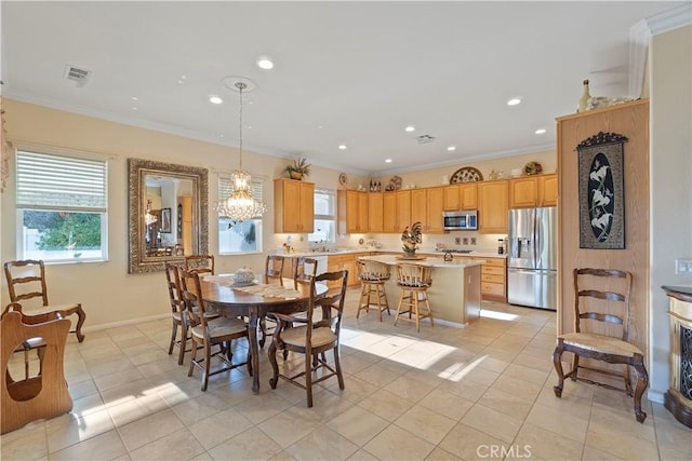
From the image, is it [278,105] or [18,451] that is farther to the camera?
[278,105]

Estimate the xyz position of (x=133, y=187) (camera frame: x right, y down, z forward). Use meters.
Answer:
(-3.00, -0.61, 4.43)

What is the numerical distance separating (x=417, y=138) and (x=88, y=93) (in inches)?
182

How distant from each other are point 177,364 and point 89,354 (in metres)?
1.12

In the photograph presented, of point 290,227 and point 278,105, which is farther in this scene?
point 290,227

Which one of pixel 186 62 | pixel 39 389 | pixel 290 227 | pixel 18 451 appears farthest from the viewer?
pixel 290 227

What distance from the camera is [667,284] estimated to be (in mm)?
2379

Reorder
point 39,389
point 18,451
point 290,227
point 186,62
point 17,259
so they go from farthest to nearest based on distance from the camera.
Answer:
1. point 290,227
2. point 17,259
3. point 186,62
4. point 39,389
5. point 18,451

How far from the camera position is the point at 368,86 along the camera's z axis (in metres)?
3.51

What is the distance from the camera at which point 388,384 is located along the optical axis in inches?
108

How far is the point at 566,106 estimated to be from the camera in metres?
3.97

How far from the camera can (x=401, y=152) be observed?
21.3ft

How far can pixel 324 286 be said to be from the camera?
3.22 m

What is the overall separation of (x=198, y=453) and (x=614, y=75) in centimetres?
484

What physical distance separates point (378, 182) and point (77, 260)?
641 cm

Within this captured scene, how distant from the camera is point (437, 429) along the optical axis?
213 centimetres

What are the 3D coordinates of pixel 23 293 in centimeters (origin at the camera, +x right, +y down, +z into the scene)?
(-379, 74, 369)

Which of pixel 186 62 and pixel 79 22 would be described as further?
pixel 186 62

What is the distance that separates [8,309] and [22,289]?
37.8 inches

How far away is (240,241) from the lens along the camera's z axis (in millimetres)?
5785

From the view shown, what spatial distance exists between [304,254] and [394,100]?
3.61 m

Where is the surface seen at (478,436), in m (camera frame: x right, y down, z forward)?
(0.87, 1.36, 2.06)

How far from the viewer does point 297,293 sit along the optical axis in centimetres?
288
